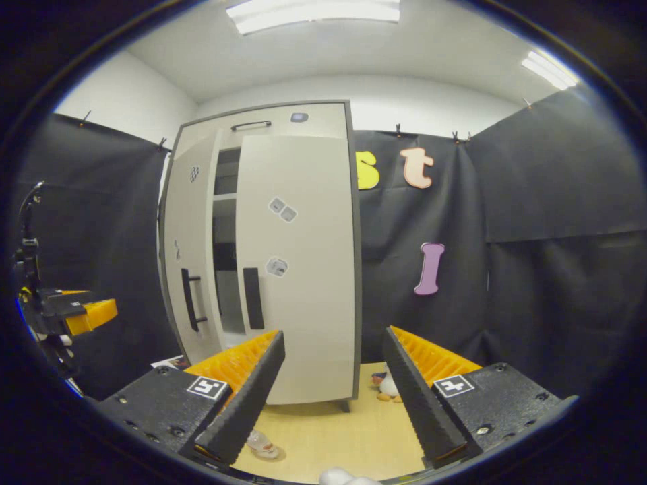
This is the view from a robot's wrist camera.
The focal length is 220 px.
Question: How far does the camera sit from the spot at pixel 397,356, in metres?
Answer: 0.106 m

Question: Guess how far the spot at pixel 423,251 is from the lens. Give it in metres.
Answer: 0.953 m

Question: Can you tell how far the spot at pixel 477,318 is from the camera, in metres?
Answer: 0.886 m

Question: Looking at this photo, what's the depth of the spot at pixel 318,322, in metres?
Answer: 0.438 m

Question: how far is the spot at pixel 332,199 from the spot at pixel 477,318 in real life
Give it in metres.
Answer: 1.100 m

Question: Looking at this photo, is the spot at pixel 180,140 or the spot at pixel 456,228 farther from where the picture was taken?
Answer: the spot at pixel 456,228

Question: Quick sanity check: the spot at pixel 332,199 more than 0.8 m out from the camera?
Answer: no

